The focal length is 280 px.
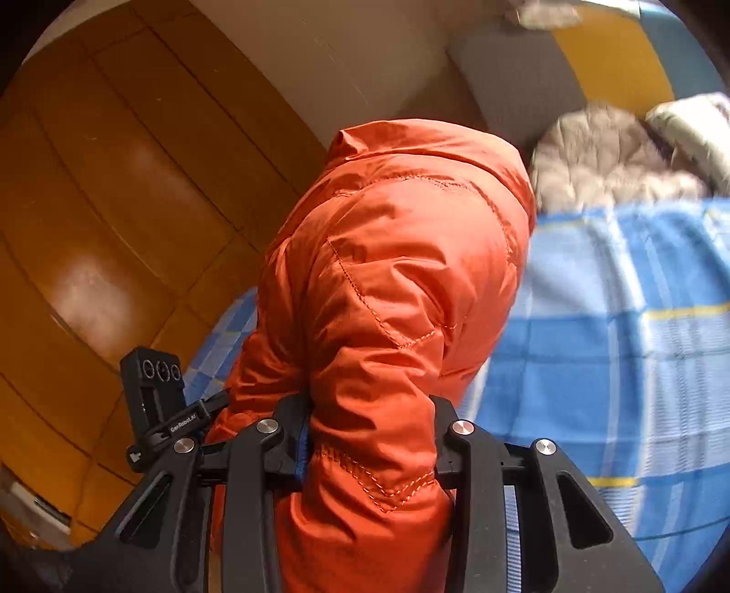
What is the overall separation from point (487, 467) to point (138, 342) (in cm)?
107.7

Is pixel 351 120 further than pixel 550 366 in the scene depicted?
Yes

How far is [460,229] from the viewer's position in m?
0.097

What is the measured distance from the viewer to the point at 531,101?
0.560m

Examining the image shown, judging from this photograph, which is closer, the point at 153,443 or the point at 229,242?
the point at 153,443

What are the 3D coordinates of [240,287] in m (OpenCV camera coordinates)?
(-0.494, -0.072, 1.056)

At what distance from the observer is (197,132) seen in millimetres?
887

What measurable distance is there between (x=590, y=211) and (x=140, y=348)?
575 millimetres

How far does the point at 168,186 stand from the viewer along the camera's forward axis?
2.717 feet

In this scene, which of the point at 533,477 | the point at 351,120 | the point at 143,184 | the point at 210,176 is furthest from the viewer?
the point at 351,120

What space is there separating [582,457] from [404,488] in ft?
0.590

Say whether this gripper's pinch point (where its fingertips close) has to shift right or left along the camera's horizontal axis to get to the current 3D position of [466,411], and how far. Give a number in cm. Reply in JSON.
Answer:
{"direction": "right", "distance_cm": 9.3}

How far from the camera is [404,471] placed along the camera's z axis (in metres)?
0.067

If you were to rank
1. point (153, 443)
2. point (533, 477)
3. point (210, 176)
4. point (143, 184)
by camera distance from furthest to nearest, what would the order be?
point (210, 176) > point (143, 184) > point (153, 443) > point (533, 477)

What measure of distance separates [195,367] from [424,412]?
0.925 m

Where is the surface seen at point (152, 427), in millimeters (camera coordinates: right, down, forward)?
(-191, 110, 184)

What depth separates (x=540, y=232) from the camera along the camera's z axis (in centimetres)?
32.0

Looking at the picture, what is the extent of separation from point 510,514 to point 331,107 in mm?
1554

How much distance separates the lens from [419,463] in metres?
0.068

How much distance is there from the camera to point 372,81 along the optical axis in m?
0.976

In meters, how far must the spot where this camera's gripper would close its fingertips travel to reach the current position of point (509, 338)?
0.195

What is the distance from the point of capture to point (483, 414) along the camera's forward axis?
22.2cm

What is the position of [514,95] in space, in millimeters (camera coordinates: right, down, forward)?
(452, -629, 576)

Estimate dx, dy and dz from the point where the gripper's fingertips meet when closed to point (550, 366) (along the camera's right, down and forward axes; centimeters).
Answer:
(16.7, 1.9, 8.0)

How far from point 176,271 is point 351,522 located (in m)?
1.072

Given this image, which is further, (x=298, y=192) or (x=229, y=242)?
(x=298, y=192)

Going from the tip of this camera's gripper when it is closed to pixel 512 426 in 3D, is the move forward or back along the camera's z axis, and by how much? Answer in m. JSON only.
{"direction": "forward", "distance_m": 0.069}
